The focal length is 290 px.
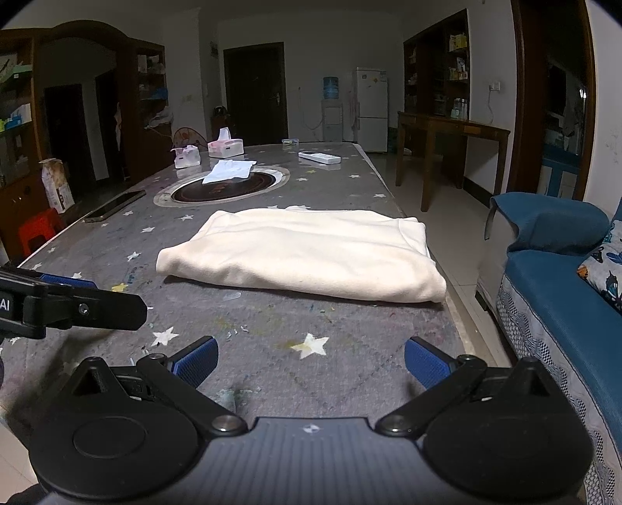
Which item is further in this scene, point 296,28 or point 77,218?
point 296,28

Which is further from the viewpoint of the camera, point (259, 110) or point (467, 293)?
point (259, 110)

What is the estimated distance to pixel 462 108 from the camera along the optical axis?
7.157 ft

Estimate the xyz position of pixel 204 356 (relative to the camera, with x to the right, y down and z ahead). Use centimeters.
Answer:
(-4.4, 3.6, 10.9)

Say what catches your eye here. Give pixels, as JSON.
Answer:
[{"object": "blue sofa", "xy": [563, 303]}]

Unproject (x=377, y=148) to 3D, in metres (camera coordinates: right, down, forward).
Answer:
(1.082, -1.963, 4.338)

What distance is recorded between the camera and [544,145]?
5.602ft

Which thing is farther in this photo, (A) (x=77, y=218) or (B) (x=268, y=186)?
(A) (x=77, y=218)

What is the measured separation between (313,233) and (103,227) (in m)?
0.418

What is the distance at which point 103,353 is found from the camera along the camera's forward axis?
0.191 m

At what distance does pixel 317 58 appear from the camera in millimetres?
3885

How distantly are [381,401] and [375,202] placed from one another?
0.361 metres

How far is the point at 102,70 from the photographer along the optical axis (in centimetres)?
291.3

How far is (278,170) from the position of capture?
26.78 inches

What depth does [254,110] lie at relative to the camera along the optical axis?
172.12 inches

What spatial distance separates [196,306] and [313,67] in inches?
199.25

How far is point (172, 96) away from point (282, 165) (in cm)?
411.7

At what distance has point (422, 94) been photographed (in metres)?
3.605
